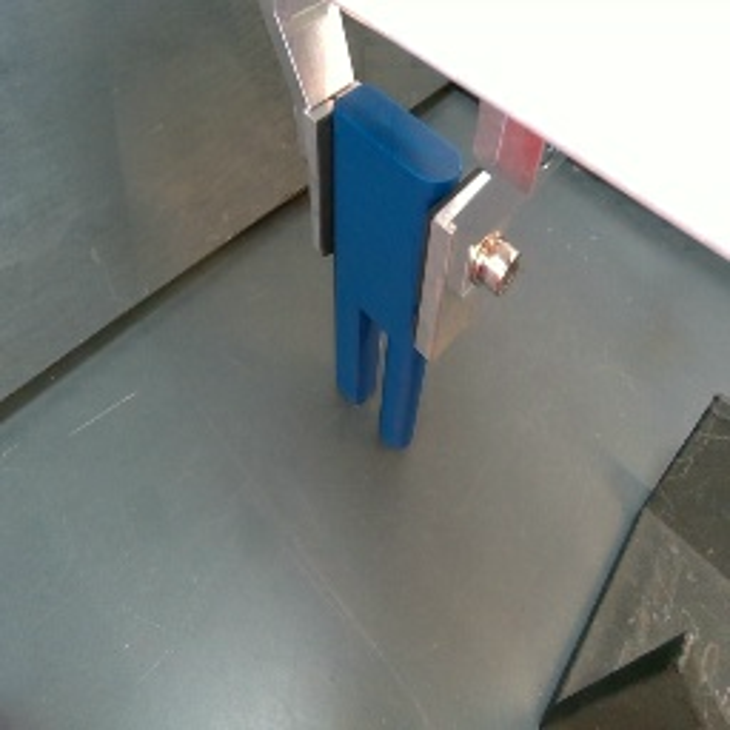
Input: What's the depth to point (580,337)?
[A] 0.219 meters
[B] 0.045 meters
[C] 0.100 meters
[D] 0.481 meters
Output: [A] 0.219 meters
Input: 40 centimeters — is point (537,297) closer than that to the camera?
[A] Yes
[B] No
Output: [A] Yes
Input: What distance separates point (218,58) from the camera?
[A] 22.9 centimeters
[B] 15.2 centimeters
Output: [A] 22.9 centimeters
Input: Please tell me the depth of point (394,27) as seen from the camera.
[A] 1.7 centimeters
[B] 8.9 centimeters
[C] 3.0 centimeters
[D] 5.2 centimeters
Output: [B] 8.9 centimeters
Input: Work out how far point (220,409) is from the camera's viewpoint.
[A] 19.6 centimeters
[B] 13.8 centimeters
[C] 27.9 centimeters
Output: [A] 19.6 centimeters
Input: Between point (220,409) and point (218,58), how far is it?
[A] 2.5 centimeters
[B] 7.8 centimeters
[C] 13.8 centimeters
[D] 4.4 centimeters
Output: [C] 13.8 centimeters
